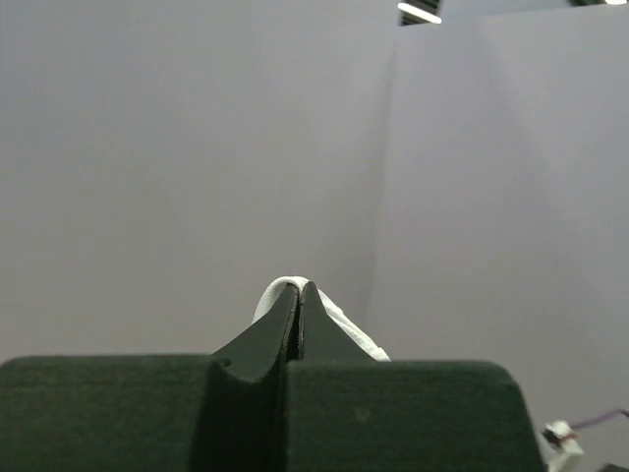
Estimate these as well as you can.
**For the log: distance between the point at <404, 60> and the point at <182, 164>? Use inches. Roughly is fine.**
about 23 in

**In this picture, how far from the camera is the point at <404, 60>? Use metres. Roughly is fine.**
about 0.90 m

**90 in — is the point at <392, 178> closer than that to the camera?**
yes

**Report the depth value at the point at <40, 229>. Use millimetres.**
about 521 mm

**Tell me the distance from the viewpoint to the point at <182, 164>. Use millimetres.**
about 636 mm

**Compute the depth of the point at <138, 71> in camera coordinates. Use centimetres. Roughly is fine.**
about 55 cm

